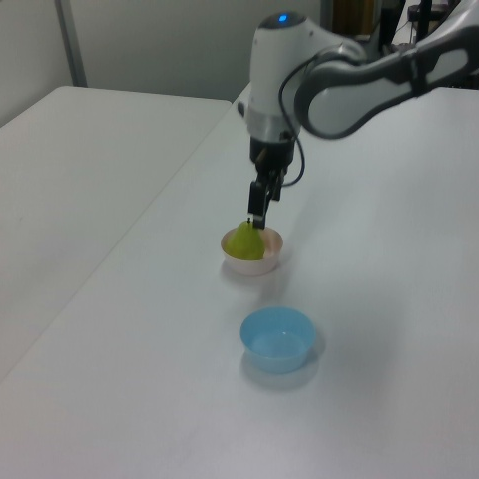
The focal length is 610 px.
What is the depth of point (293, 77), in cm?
89.3
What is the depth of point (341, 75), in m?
0.801
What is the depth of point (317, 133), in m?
0.851
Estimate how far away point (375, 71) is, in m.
0.791
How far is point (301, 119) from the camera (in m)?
0.850
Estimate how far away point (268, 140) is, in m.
0.956
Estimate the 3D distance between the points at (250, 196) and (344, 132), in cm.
21.6
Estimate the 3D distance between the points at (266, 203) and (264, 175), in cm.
4.9
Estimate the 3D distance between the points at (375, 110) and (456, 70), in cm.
11.0
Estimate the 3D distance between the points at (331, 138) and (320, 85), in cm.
8.6
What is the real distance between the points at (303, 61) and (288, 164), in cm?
17.8
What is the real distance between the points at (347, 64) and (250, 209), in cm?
28.7
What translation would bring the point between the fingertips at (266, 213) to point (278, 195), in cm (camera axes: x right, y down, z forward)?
2.4, -3.4, 2.1
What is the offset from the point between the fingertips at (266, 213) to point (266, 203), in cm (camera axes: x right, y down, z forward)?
-0.6, -1.4, -7.3
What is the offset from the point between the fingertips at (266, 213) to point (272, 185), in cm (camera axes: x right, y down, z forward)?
0.4, -4.4, -7.4
